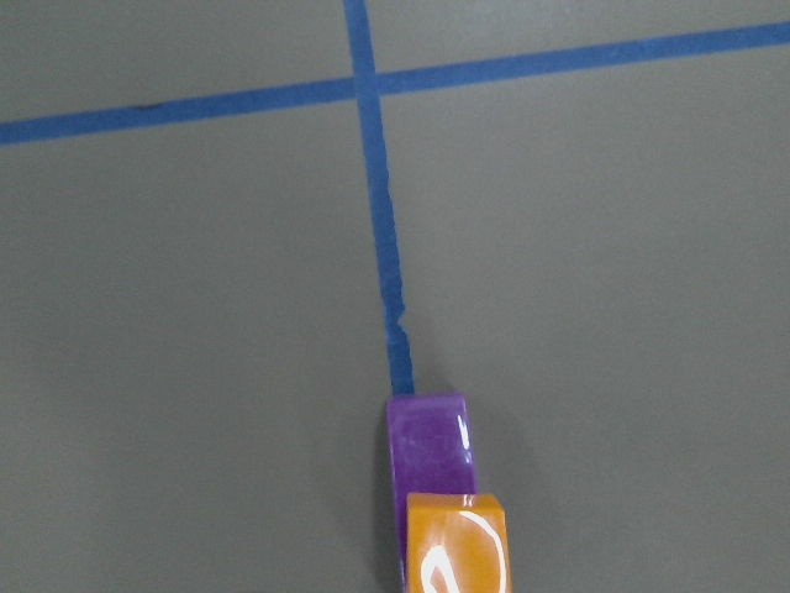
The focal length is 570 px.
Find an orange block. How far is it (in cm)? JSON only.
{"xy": [456, 544], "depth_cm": 18.0}
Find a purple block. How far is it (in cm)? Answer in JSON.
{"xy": [428, 446], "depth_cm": 21.8}
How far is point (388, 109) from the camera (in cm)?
25.0
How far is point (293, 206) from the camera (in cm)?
24.7
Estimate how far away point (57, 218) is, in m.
0.247
